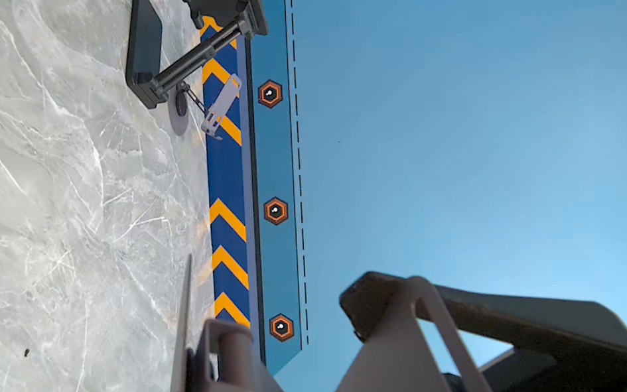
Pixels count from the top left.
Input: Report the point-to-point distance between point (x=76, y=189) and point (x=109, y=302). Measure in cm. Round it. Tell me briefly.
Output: Roughly 11 cm.
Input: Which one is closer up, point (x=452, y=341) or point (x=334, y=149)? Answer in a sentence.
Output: Point (x=452, y=341) is in front.
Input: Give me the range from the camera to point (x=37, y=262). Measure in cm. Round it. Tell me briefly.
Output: Around 27 cm.
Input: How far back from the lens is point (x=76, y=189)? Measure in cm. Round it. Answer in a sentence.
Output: That's 32 cm.
